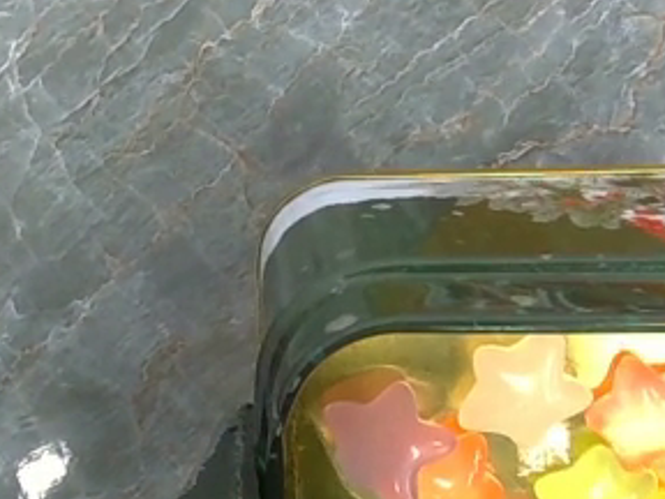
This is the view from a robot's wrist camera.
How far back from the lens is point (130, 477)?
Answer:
About 0.240 m
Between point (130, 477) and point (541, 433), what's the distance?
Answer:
About 0.126 m
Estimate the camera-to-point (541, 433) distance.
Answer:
About 0.157 m
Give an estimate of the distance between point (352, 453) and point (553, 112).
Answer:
About 0.159 m
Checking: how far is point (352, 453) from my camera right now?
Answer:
About 0.153 m
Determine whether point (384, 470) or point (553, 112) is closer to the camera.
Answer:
Point (384, 470)
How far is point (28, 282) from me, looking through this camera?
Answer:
About 0.241 m
